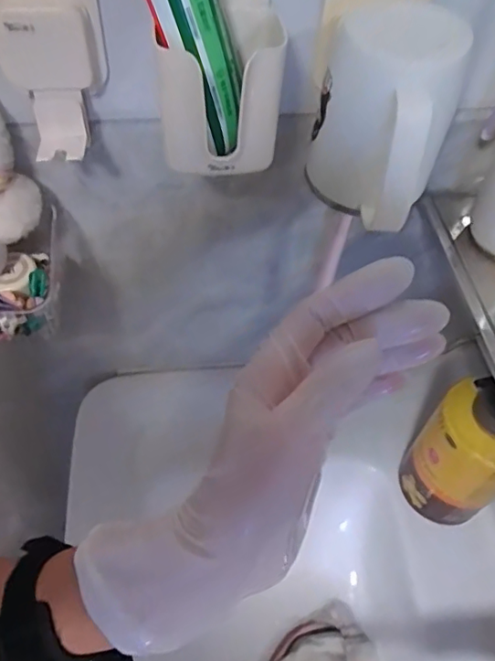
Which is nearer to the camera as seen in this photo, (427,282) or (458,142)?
(458,142)

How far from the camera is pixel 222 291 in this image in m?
0.56

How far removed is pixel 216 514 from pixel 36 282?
28.9 cm

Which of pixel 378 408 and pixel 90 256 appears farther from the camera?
pixel 378 408

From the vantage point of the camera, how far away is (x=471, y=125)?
16.95 inches

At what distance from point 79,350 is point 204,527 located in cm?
44.1

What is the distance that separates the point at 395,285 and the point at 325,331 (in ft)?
0.13

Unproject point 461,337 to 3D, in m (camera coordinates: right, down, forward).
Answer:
(0.264, 0.008, 0.680)

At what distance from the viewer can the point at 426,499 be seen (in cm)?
57.1

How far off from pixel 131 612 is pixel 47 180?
336 millimetres

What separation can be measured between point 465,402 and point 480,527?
17.7 cm

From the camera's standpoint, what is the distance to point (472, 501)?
0.52 metres

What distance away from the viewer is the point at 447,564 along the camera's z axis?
587mm

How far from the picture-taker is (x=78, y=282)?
1.751ft

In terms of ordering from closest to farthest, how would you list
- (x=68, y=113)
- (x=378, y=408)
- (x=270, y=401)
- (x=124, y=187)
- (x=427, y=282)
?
(x=270, y=401), (x=68, y=113), (x=124, y=187), (x=427, y=282), (x=378, y=408)

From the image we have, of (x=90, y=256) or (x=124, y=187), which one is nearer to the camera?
(x=124, y=187)

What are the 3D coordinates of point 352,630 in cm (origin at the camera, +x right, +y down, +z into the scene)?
(11.5, 33.1, 61.9)

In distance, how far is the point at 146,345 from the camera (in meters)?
0.63

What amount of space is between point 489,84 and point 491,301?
0.534ft

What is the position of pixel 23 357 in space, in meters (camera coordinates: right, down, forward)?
(-0.260, 0.030, 0.619)

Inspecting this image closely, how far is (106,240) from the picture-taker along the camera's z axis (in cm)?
49.1

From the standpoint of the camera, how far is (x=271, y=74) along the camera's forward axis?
306mm

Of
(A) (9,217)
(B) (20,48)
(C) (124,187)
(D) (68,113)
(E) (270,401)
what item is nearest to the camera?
(E) (270,401)
